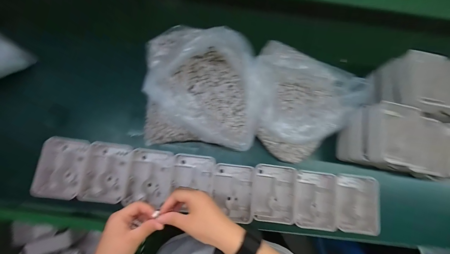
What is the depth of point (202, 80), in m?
0.366
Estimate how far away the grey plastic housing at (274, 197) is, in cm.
46.7
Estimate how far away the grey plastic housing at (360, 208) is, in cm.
47.0
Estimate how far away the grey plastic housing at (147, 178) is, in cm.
46.7
